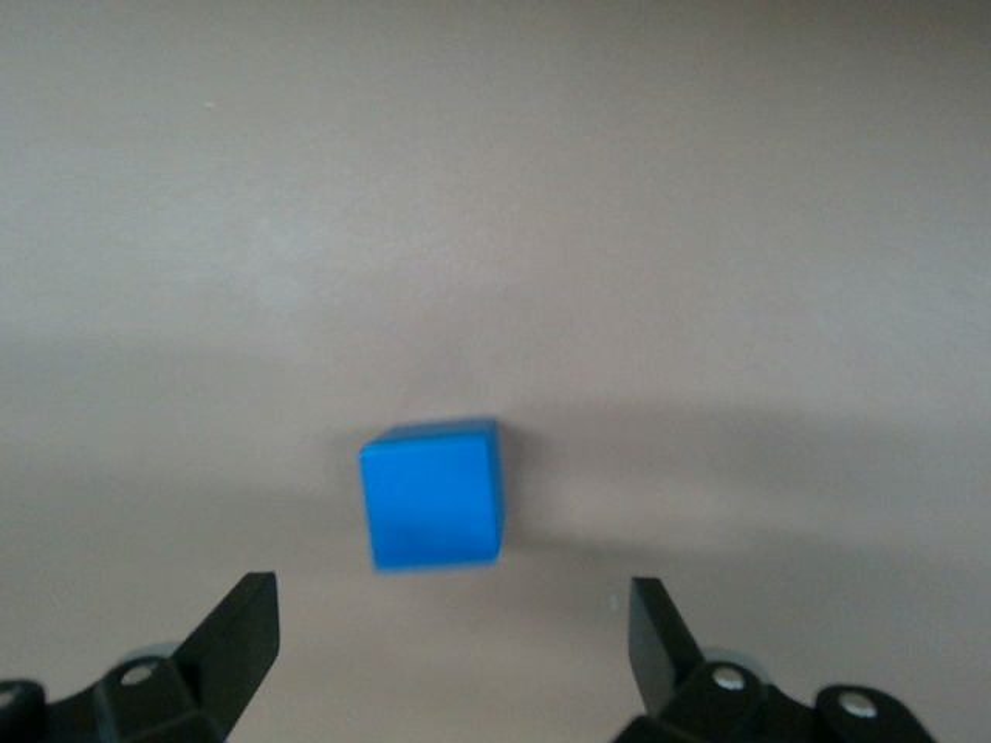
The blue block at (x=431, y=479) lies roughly 2.6 in from the fingertips.
